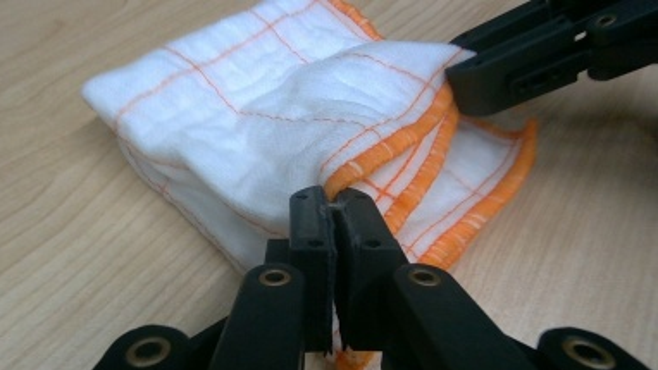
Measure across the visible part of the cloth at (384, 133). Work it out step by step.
Real size ~ 17.9 cm
Opposite edges: (118, 136), (535, 132)
Size in pixels = sqrt((535 - 118)**2 + (136 - 132)**2) = 417 px
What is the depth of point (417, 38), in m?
0.223
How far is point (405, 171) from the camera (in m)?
0.113
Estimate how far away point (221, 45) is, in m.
0.159
